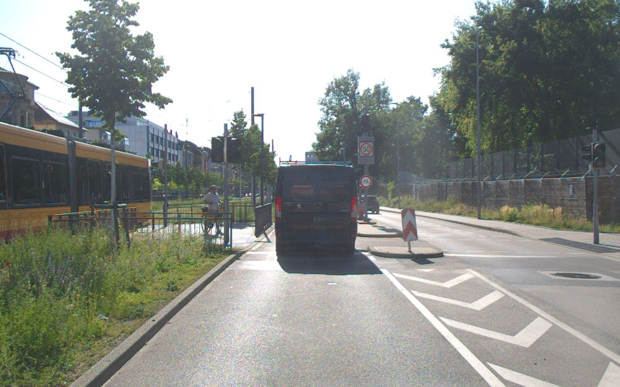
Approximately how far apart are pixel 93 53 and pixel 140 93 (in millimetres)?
1240

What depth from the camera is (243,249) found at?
1533 centimetres

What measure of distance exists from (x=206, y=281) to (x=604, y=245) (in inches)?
527

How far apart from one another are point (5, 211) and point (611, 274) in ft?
46.0

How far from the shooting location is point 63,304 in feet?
18.8

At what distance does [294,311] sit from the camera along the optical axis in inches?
317

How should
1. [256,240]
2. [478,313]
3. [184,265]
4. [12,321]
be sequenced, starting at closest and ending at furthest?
1. [12,321]
2. [478,313]
3. [184,265]
4. [256,240]

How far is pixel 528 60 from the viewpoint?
4227 cm

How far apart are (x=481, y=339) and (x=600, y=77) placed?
1527 inches

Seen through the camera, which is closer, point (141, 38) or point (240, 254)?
point (141, 38)

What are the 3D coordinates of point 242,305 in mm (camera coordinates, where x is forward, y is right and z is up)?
(8413, -909, -1443)

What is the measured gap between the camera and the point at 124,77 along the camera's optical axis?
13210 mm

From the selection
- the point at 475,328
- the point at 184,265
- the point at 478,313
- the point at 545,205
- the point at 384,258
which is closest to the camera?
the point at 475,328

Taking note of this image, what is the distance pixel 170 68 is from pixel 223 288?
5.66m

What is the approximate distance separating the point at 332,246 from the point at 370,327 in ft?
26.3

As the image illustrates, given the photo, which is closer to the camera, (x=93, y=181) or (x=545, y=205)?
(x=93, y=181)

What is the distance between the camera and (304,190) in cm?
1458

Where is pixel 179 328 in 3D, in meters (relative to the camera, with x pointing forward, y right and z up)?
(6.94, -1.45, -1.44)

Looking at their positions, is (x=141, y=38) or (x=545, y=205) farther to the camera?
(x=545, y=205)

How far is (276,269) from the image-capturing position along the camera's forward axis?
12.5m

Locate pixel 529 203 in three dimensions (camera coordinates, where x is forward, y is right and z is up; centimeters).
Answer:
(3136, 1115, -51)

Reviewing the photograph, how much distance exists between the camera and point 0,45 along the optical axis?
16872 mm

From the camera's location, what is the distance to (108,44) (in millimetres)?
13137
